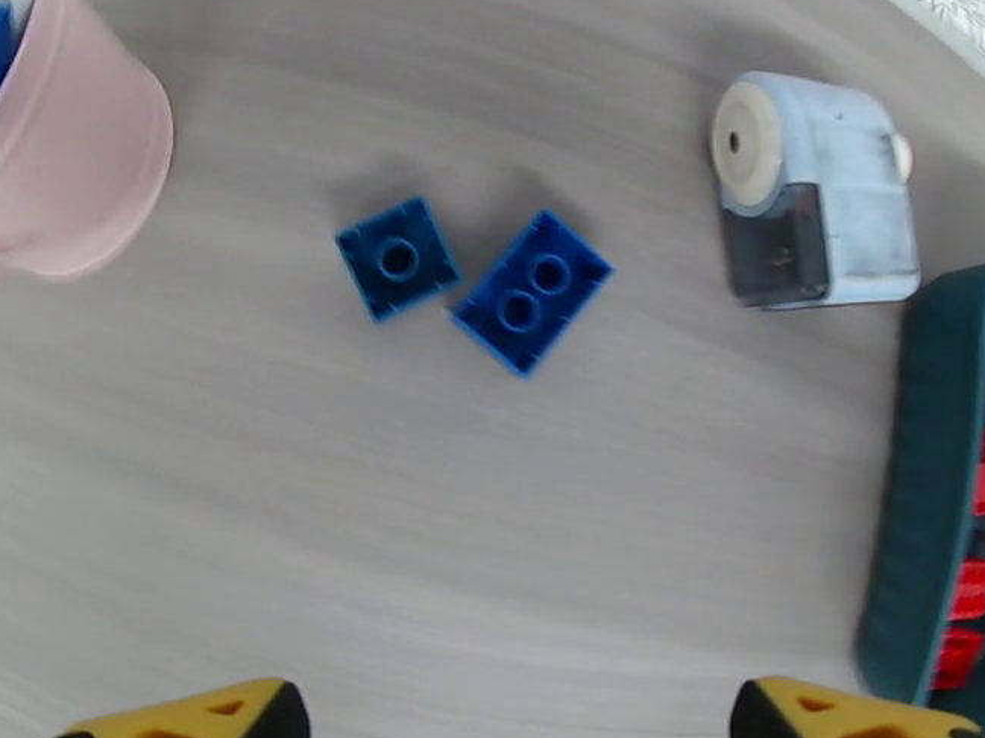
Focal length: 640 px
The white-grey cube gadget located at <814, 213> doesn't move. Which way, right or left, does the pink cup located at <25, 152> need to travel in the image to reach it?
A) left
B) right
B
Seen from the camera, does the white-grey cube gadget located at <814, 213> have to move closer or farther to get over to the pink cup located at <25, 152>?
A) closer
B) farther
A
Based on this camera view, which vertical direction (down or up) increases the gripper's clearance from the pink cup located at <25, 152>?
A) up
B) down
B
